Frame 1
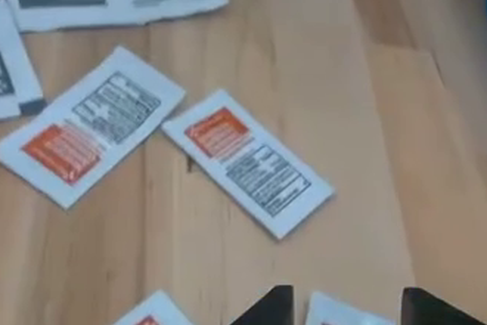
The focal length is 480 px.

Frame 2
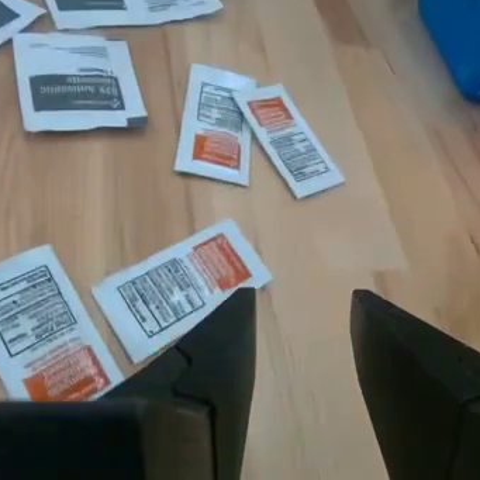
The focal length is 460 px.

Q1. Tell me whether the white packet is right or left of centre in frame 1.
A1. left

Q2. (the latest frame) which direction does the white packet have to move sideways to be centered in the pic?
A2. right

